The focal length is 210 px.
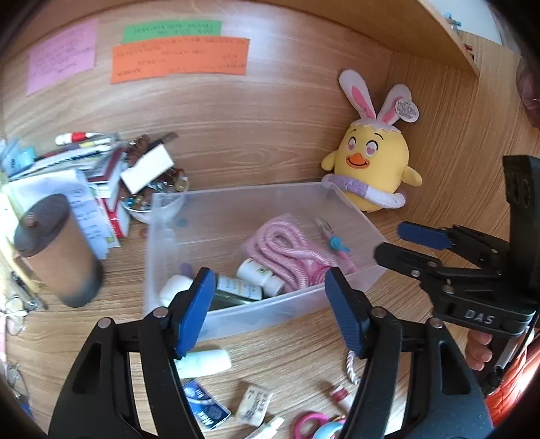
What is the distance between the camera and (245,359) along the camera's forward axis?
172mm

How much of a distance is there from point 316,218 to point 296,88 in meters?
0.23

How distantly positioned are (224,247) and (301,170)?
0.25 m

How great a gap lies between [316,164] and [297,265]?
0.28 metres

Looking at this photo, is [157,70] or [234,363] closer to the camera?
[234,363]

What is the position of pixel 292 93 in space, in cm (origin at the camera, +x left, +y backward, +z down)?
(-3.8, -31.5, -21.9)

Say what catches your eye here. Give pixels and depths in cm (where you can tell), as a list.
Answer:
- clear plastic bin [162,216]
- white tube [206,362]: 15.2 cm
- pink rope [281,250]
- blue charm [337,245]: 29.3 cm
- brown cylinder tin [57,250]
- yellow chick plush [372,168]: 31.6 cm

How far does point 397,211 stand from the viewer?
40.4 centimetres

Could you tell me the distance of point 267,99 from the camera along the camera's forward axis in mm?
307

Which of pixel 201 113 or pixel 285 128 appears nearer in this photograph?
pixel 201 113

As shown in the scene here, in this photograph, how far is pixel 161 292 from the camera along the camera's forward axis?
5.72 inches

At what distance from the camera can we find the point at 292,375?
0.16 m

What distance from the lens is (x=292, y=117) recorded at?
346 millimetres

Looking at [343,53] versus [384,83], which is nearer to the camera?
[343,53]

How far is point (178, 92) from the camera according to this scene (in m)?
0.24

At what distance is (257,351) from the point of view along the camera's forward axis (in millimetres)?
181

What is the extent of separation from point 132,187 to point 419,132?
0.50m

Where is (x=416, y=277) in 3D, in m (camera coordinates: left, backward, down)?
(-0.097, -0.110, 0.039)
